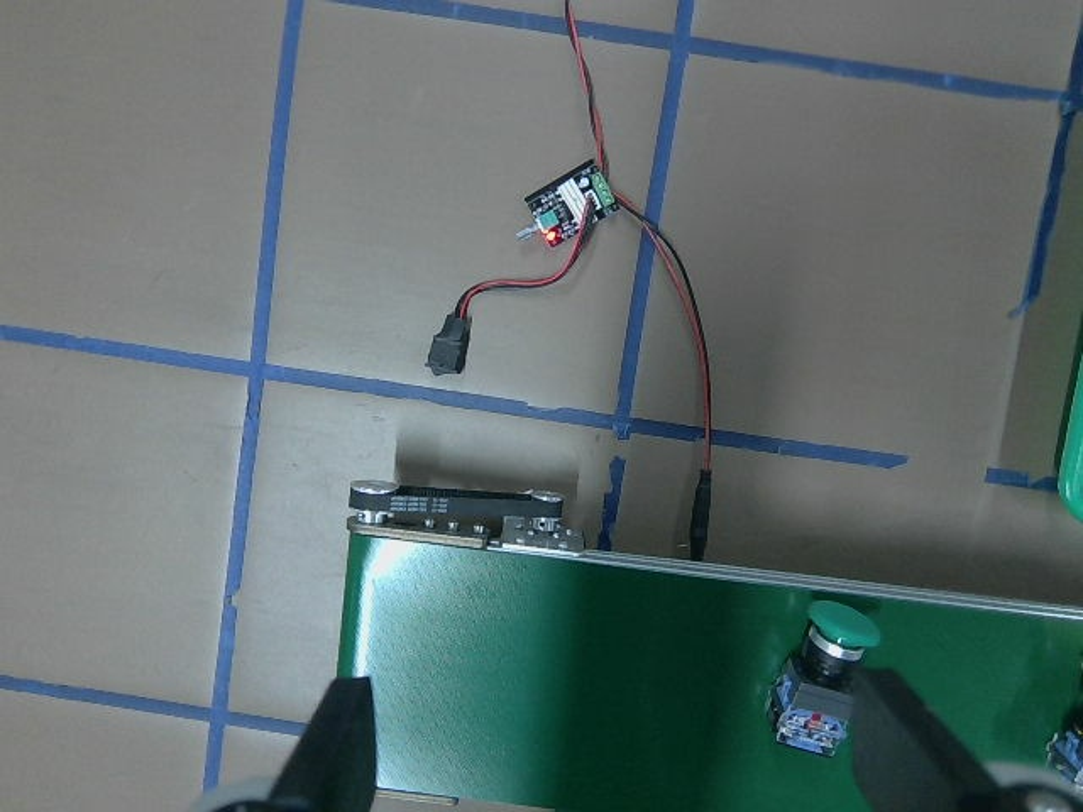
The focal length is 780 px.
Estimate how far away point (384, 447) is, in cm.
51.2
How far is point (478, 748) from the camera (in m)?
0.45
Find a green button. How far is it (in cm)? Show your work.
Location: (840, 625)
Endpoints: (808, 608), (878, 642)
Apparent span = sqrt((878 - 808)^2 + (642 - 608)^2) = 78 px
Real span: about 4.0 cm
Depth = focal length * real span / apparent span = 780 * 4.0 / 78 = 40.0 cm
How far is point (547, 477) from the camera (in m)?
0.51
